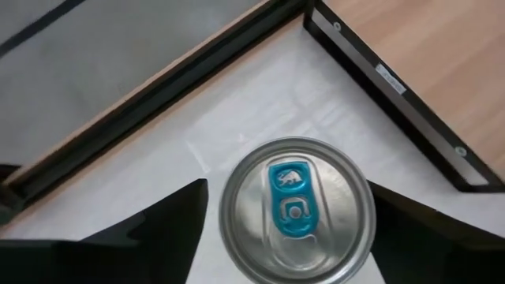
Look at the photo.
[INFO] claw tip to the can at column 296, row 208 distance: 2.8cm
